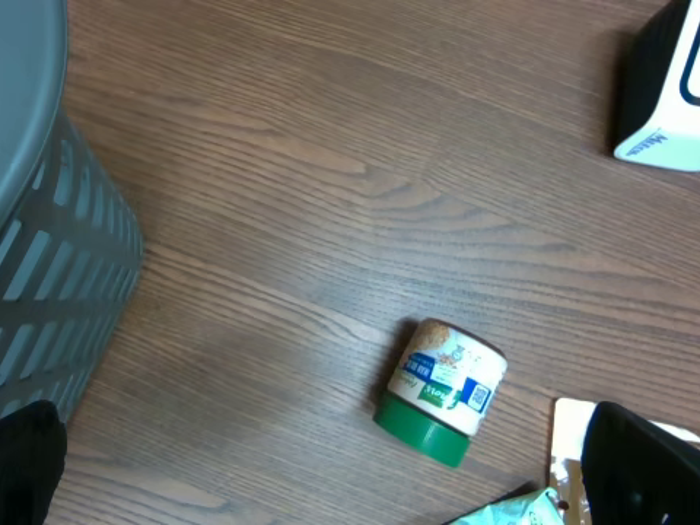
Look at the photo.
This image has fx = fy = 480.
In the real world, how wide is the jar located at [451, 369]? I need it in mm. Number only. 62
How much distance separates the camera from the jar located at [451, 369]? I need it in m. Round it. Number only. 0.31
